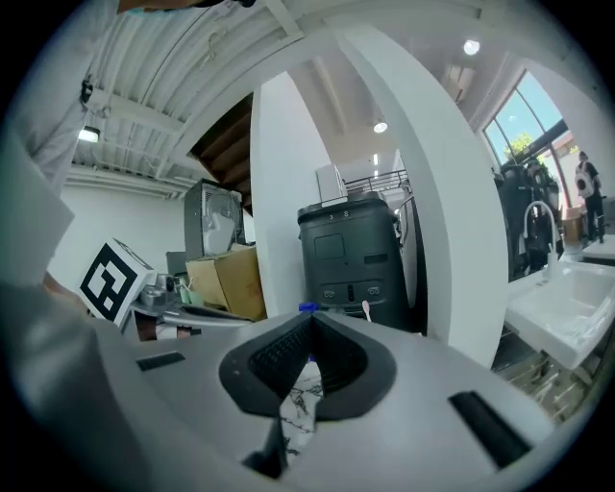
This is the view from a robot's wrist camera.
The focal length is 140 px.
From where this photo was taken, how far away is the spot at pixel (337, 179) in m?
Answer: 1.82 meters.
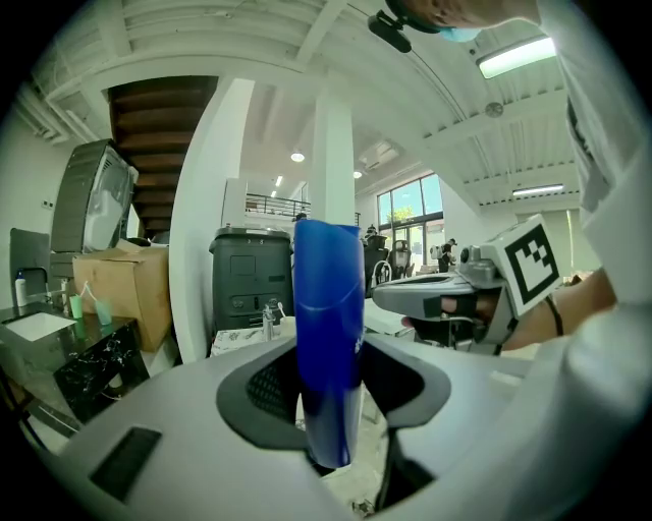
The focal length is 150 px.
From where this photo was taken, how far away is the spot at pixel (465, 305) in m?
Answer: 0.11 meters.
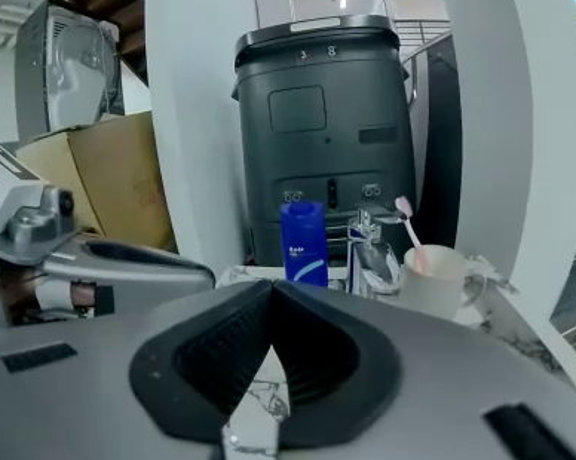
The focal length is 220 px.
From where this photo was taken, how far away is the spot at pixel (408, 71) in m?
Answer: 0.76 meters.
